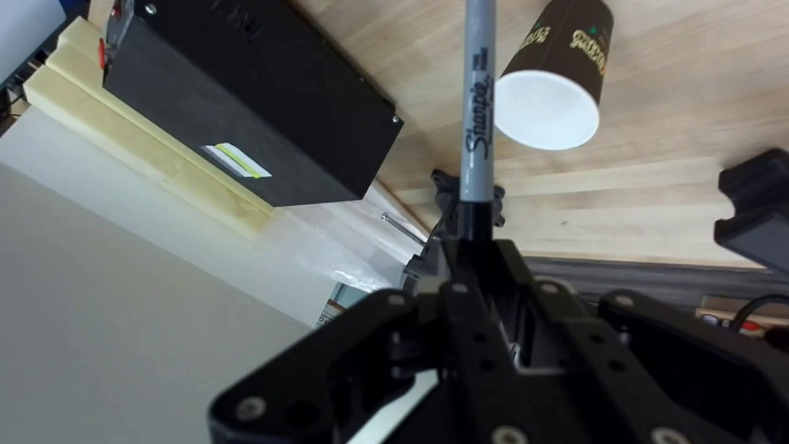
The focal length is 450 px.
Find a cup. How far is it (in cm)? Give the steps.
Location: (549, 84)
Opposite edges: (507, 65), (603, 79)
Apparent size = √((603 − 507)² + (79 − 65)²) = 97 px
True size ≈ 7.2 cm
Depth = focal length × true size / apparent size = 450 × 7.2 / 97 = 33.4 cm
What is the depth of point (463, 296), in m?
0.123
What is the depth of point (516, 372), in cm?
8.7
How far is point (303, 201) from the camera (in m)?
0.689
